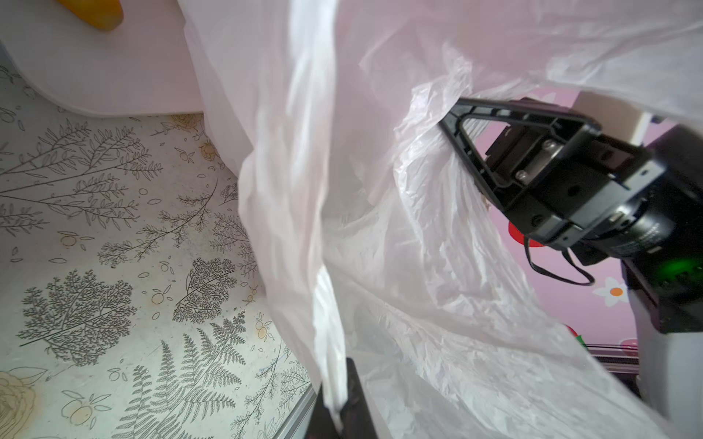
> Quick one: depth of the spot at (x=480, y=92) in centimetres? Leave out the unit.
14.3
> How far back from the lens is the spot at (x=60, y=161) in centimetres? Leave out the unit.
18.2
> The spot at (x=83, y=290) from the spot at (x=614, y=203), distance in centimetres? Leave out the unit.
35.1
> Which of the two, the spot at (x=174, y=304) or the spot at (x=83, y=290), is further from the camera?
spot at (x=174, y=304)
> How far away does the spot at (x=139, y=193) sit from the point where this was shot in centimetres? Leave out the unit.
22.0
